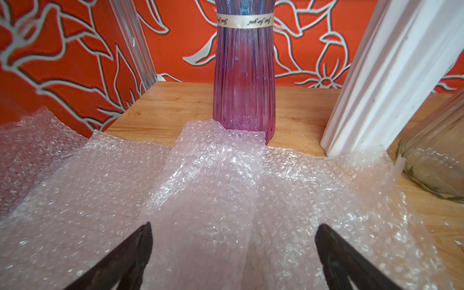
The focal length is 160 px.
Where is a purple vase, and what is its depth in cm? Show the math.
Position in the image: (243, 75)
Opposite edges: (215, 72), (274, 72)
Span in the image = 274 − 215 = 59 px
Real span ≈ 7.4 cm
Depth = focal length × real span ÷ span in the image = 160 × 7.4 ÷ 59 = 20.1 cm
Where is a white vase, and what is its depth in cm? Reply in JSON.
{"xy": [387, 75], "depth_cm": 16.1}
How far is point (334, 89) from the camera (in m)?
0.411
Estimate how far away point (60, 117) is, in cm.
28.3
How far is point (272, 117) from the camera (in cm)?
24.1
